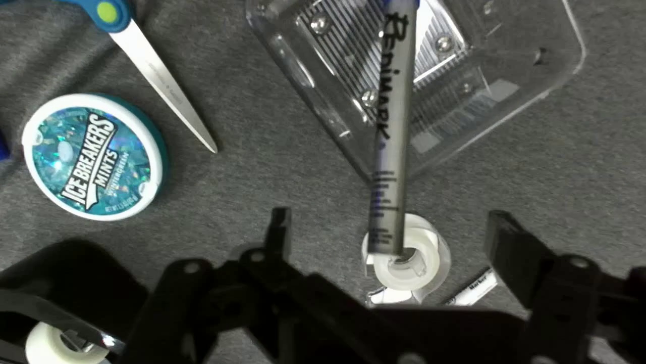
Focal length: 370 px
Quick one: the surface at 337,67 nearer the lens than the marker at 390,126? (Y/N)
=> N
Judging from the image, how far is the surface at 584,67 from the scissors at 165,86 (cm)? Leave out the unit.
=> 25.0
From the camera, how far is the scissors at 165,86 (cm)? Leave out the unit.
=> 21.2
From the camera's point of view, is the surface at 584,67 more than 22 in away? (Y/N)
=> N
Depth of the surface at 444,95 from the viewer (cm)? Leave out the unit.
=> 22.5
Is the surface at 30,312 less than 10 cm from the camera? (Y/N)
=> N
